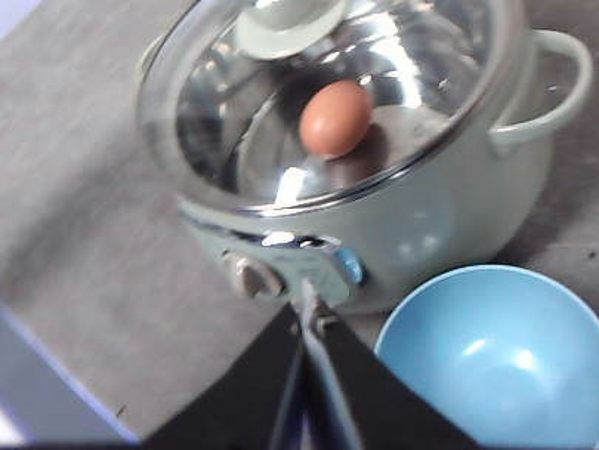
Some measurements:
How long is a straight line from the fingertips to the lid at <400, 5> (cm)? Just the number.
35.8

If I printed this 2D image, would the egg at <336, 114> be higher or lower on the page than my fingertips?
higher

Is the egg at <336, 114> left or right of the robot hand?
right

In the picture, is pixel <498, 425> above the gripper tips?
no

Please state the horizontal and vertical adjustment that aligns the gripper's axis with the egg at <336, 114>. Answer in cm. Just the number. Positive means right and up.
2.0, -4.0

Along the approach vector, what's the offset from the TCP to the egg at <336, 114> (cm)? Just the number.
30.5

